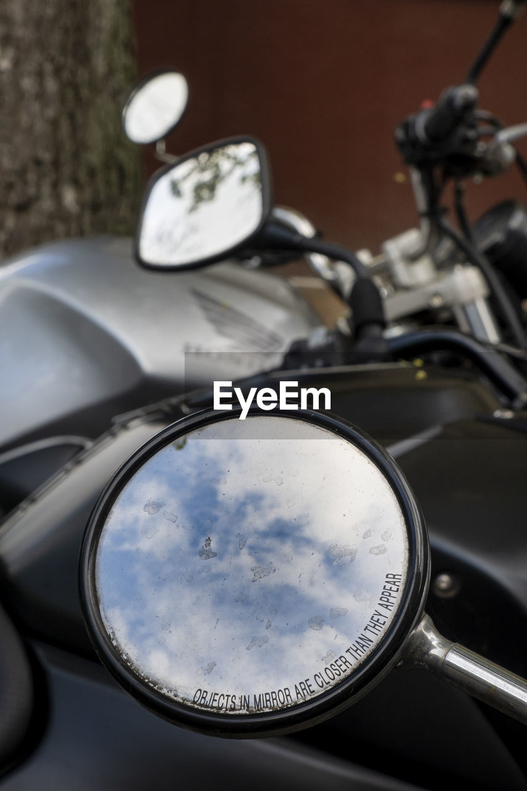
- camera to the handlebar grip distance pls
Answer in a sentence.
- I'd estimate 861 millimetres.
